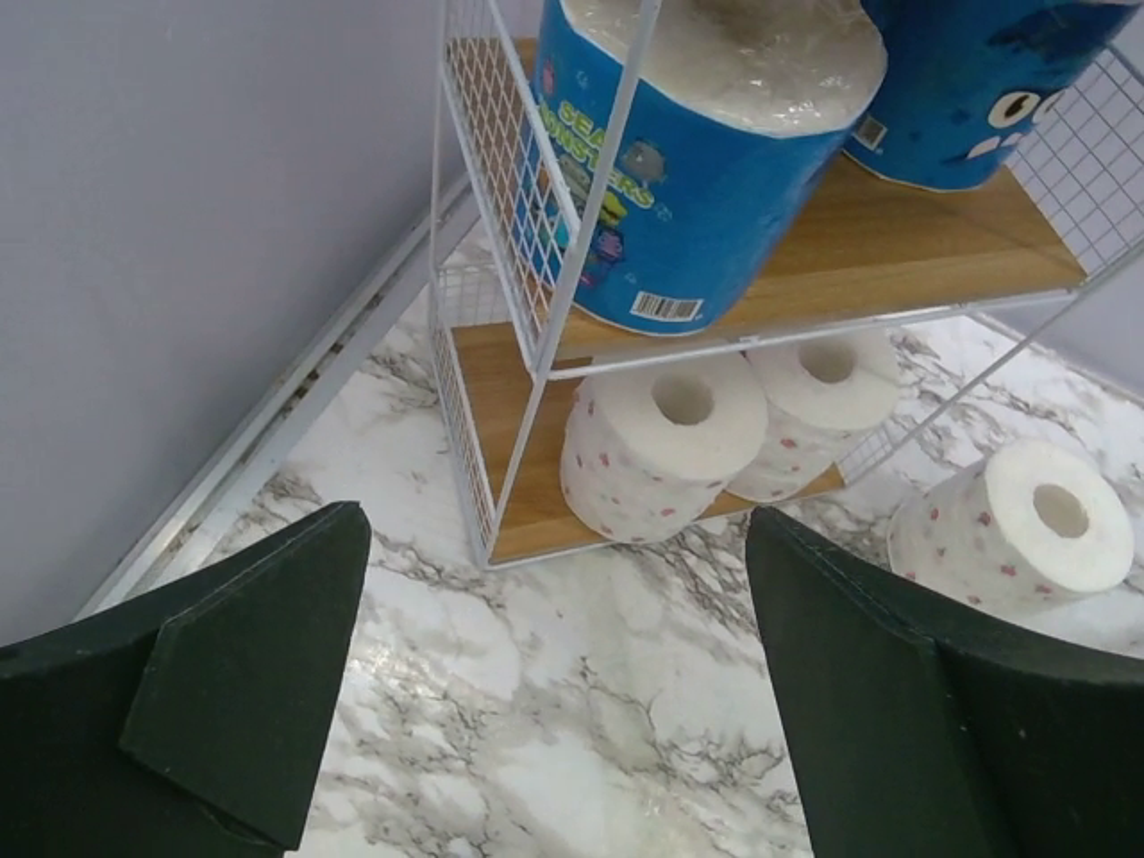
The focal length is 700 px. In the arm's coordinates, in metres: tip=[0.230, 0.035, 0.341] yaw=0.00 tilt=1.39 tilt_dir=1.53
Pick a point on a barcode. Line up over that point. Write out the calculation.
Barcode: pixel (649, 304)
Going straight down, the gripper lands at: (450, 722)
Offset right in the picture ~ 0.046 m
Offset up in the picture ~ 0.113 m
Picture right, in the arm's axes = (cos(yaw), sin(yaw)) = (cos(0.00), sin(0.00)) = (1.000, 0.000)
Picture up, in the arm's axes = (-sin(yaw), cos(yaw)) = (0.000, 1.000)
Move = offset right * picture right + offset up * picture up = 0.046 * (1.000, 0.000) + 0.113 * (0.000, 1.000) = (0.046, 0.113) m
Goal = tip + move = (0.230, 0.035) + (0.046, 0.113) = (0.276, 0.148) m
Length of the move = sqrt(0.046**2 + 0.113**2) = 0.122 m
Lined up already (within 0.02 m)? 0.122 >= 0.02, so no
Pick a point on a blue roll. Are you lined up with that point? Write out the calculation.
Blue roll: pixel (978, 72)
Going straight down, the gripper lands at: (450, 722)
Offset right in the picture ~ 0.187 m
Offset up in the picture ~ 0.229 m
Picture right, in the arm's axes = (cos(yaw), sin(yaw)) = (cos(0.00), sin(0.00)) = (1.000, 0.000)
Picture up, in the arm's axes = (-sin(yaw), cos(yaw)) = (0.000, 1.000)
Move = offset right * picture right + offset up * picture up = 0.187 * (1.000, 0.000) + 0.229 * (0.000, 1.000) = (0.187, 0.229) m
Goal = tip + move = (0.230, 0.035) + (0.187, 0.229) = (0.417, 0.264) m
Length of the move = sqrt(0.187**2 + 0.229**2) = 0.296 m
Lined up (within 0.02 m)? 0.296 >= 0.02, so no
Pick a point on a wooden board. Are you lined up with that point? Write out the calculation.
Wooden board: pixel (538, 526)
Going straight down, the gripper lands at: (450, 722)
Offset right in the picture ~ 0.049 m
Offset up in the picture ~ 0.127 m
Picture right, in the arm's axes = (cos(yaw), sin(yaw)) = (cos(0.00), sin(0.00)) = (1.000, 0.000)
Picture up, in the arm's axes = (-sin(yaw), cos(yaw)) = (0.000, 1.000)
Move = offset right * picture right + offset up * picture up = 0.049 * (1.000, 0.000) + 0.127 * (0.000, 1.000) = (0.049, 0.127) m
Goal = tip + move = (0.230, 0.035) + (0.049, 0.127) = (0.279, 0.162) m
Length of the move = sqrt(0.049**2 + 0.127**2) = 0.136 m
Lined up (within 0.02 m)? 0.136 >= 0.02, so no
